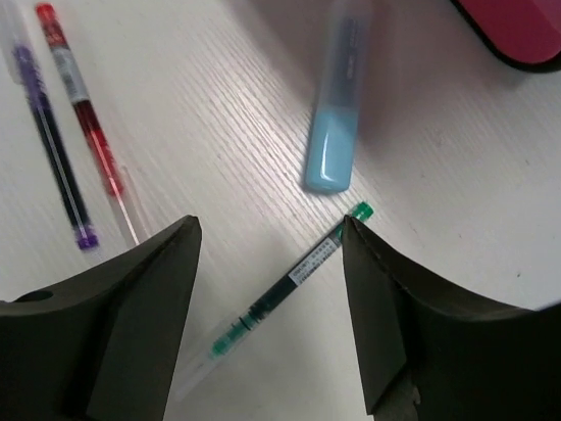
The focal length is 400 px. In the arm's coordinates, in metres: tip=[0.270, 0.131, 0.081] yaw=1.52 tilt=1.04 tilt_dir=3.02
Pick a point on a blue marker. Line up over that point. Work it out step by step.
Blue marker: at (333, 94)
Where the gripper would land: (258, 230)
Offset right in the picture ≈ 0.038 m
Offset up in the picture ≈ 0.074 m
Picture right, in the arm's axes = (cos(yaw), sin(yaw)) = (cos(1.52), sin(1.52)) = (0.051, 0.999)
Picture up, in the arm's axes = (-sin(yaw), cos(yaw)) = (-0.999, 0.051)
Move = offset right × picture right + offset up × picture up = 0.038 × (0.051, 0.999) + 0.074 × (-0.999, 0.051) = (-0.072, 0.042) m
New position = tip + move = (0.270, 0.131) + (-0.072, 0.042) = (0.198, 0.173) m
Length of the move = √((-0.072)² + 0.042²) = 0.083 m
Lined up before moving (within 0.02 m)? 0.083 ≥ 0.02, so no
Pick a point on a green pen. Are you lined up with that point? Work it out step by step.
Green pen: at (287, 283)
Where the gripper would land: (258, 230)
Offset right in the picture ≈ 0.015 m
Offset up in the picture ≈ -0.027 m
Picture right, in the arm's axes = (cos(yaw), sin(yaw)) = (cos(1.52), sin(1.52)) = (0.051, 0.999)
Picture up, in the arm's axes = (-sin(yaw), cos(yaw)) = (-0.999, 0.051)
Move = offset right × picture right + offset up × picture up = 0.015 × (0.051, 0.999) + (-0.027) × (-0.999, 0.051) = (0.028, 0.014) m
New position = tip + move = (0.270, 0.131) + (0.028, 0.014) = (0.298, 0.145) m
Length of the move = √(0.028² + 0.014²) = 0.031 m
Lined up (within 0.02 m)? 0.031 ≥ 0.02, so no
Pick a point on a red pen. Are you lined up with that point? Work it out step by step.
Red pen: at (81, 108)
Where the gripper would land: (258, 230)
Offset right in the picture ≈ -0.095 m
Offset up in the picture ≈ 0.062 m
Picture right, in the arm's axes = (cos(yaw), sin(yaw)) = (cos(1.52), sin(1.52)) = (0.051, 0.999)
Picture up, in the arm's axes = (-sin(yaw), cos(yaw)) = (-0.999, 0.051)
Move = offset right × picture right + offset up × picture up = -0.095 × (0.051, 0.999) + 0.062 × (-0.999, 0.051) = (-0.067, -0.092) m
New position = tip + move = (0.270, 0.131) + (-0.067, -0.092) = (0.203, 0.039) m
Length of the move = √((-0.067)² + (-0.092)²) = 0.114 m
Lined up (within 0.02 m)? 0.114 ≥ 0.02, so no
